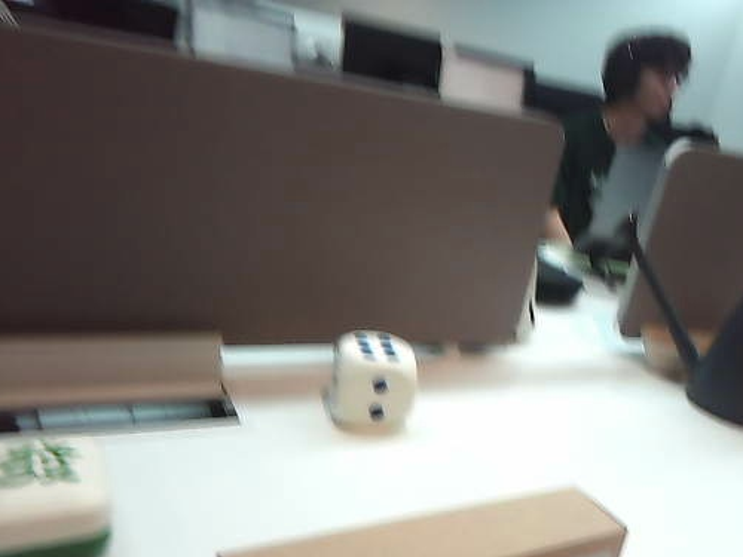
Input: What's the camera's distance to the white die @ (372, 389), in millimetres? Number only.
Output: 693
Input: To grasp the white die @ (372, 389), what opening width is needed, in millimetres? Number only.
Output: 86
